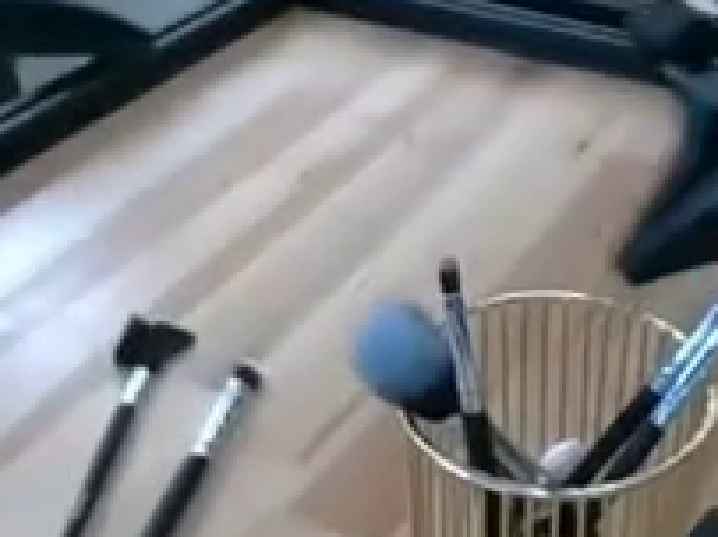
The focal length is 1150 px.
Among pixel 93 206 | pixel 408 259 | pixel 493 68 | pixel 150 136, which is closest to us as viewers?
pixel 408 259

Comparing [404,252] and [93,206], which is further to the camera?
[93,206]

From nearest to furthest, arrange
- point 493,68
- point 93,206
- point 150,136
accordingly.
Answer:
point 93,206 < point 150,136 < point 493,68

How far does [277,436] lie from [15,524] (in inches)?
3.32

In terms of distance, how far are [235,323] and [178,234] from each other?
0.071m

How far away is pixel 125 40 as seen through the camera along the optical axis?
2.098 feet

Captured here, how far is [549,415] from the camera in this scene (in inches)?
12.34

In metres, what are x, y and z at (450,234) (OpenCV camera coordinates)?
(0.042, -0.015, 0.519)

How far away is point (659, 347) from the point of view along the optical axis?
0.291 m

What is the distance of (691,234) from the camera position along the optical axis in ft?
1.393

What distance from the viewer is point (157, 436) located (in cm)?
42.1

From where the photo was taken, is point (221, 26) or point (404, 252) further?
point (221, 26)

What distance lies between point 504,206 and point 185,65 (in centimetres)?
22.0

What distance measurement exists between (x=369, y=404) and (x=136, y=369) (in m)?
0.087

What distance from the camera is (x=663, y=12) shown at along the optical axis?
48.1 centimetres

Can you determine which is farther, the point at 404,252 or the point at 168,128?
the point at 168,128

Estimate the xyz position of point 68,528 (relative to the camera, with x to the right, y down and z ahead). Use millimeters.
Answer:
(-87, 82, 385)

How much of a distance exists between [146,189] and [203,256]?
0.066 m

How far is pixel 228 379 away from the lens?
44.5 cm

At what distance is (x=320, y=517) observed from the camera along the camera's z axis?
1.253 ft

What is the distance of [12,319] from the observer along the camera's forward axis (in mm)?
486

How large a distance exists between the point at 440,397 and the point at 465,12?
1.534ft

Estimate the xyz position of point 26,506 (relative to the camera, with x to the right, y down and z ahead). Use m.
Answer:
(-0.102, 0.077, 0.398)
